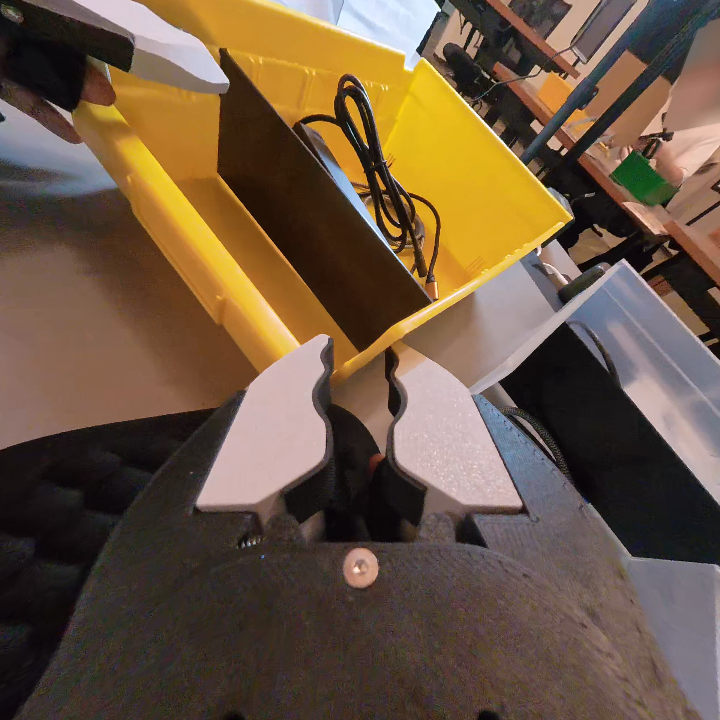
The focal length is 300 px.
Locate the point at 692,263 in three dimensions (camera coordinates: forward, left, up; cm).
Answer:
(118.7, -130.8, 37.8)

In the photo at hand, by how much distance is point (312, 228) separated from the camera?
0.627ft

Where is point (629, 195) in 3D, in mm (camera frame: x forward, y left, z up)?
(1341, -1198, 732)

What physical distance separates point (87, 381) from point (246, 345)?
0.074 m

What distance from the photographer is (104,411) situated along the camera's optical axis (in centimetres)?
13.6

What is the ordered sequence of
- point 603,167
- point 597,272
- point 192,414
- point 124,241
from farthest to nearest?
point 603,167 → point 597,272 → point 124,241 → point 192,414

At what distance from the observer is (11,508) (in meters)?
0.097

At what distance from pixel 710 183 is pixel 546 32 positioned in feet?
5.285

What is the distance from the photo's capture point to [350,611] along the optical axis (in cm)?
4.5

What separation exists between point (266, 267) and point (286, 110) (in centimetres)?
12.6

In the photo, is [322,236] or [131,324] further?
[322,236]

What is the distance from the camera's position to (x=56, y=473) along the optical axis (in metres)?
0.106

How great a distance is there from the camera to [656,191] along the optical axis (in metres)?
1.361

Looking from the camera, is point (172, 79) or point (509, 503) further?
point (172, 79)

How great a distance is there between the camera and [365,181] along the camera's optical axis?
12.81 inches

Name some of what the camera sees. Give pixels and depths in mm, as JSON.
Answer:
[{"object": "divider", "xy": [303, 218], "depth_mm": 192}]

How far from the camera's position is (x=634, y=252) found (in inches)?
63.71

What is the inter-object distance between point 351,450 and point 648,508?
0.759 feet
